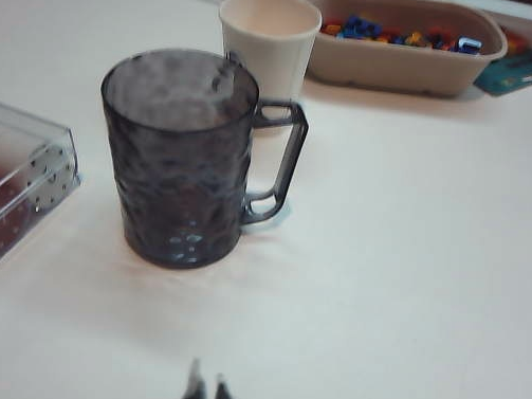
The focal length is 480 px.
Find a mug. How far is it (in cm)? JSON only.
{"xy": [186, 161], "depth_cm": 22.2}
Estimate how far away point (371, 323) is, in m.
0.264
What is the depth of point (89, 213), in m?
0.304
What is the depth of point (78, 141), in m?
0.354
